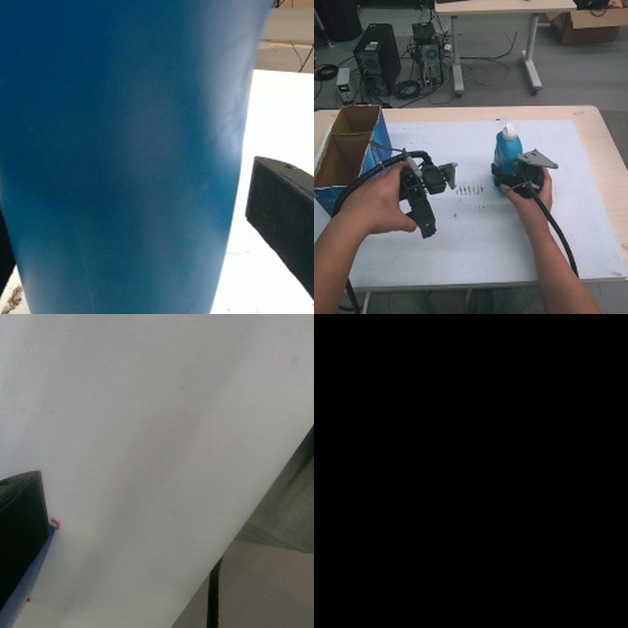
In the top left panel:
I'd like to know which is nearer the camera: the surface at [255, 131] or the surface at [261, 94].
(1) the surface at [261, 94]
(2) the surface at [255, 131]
(2) the surface at [255, 131]
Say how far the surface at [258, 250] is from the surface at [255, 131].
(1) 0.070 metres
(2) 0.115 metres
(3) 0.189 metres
(2) 0.115 metres
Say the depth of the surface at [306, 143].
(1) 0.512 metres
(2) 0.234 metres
(2) 0.234 metres
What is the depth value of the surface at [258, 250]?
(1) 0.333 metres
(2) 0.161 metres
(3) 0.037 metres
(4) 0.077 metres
(2) 0.161 metres
